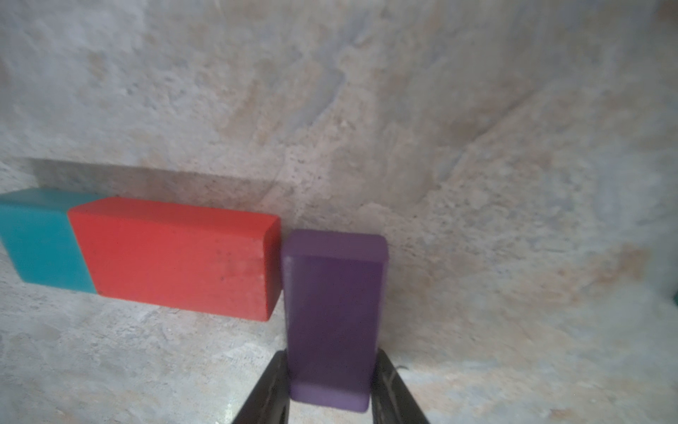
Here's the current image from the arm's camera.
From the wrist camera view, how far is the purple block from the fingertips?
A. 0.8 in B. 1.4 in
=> B. 1.4 in
